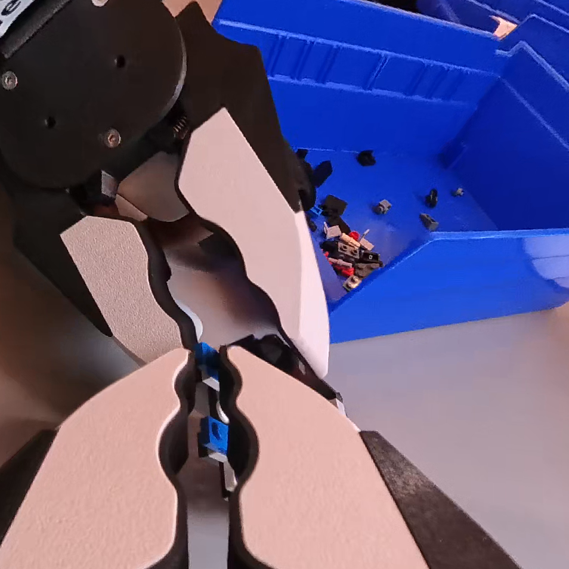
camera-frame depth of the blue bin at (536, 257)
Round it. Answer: 30 centimetres
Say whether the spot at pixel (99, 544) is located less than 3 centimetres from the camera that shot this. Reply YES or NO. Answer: NO
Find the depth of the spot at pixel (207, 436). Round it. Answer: 15 centimetres
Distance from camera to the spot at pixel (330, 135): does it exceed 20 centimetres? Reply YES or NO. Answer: YES
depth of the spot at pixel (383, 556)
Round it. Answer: 7 centimetres
